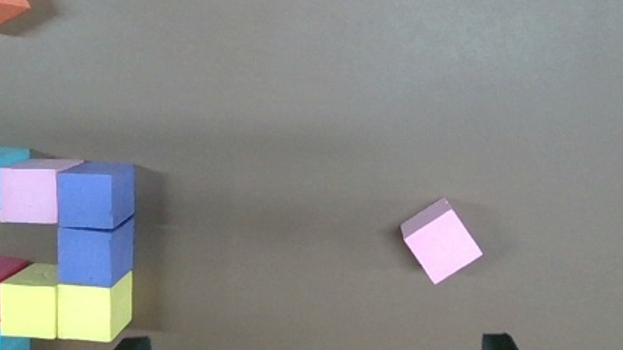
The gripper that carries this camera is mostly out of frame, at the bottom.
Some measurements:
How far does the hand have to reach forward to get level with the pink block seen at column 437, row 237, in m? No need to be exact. Approx. 0.41m.
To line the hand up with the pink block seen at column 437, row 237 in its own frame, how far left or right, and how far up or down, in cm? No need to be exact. The in-plane displacement from the gripper axis to the pink block seen at column 437, row 237 amounts to 10cm to the right and 9cm down.
